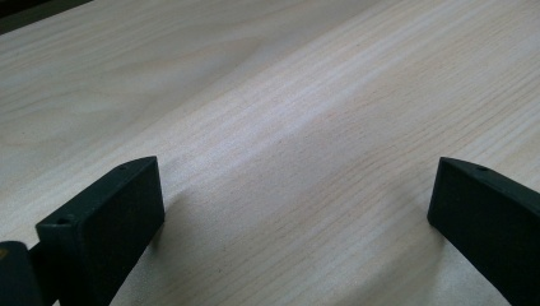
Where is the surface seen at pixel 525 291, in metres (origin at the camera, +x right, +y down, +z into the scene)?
(0.065, 0.035, 0.069)

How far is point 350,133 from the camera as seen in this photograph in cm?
16.0

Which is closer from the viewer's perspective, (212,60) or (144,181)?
(144,181)

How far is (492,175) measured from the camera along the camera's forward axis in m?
0.084

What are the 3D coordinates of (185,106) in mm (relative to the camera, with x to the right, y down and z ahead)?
(-52, -29, 173)

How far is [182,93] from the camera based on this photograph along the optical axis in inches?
7.03

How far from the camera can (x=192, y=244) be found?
0.133 m

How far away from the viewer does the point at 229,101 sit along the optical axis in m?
0.174

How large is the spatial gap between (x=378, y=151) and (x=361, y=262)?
6.1cm

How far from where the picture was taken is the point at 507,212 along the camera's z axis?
7.4 centimetres

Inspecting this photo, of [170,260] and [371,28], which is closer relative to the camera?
[170,260]

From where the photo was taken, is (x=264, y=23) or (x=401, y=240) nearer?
(x=401, y=240)

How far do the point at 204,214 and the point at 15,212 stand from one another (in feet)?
0.337

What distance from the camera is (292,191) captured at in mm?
144

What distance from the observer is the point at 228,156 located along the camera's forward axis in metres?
0.156

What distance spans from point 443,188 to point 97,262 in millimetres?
110

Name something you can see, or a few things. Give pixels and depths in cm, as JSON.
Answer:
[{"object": "desk", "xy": [287, 96], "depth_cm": 17.4}]

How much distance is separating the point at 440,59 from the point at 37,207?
264 mm
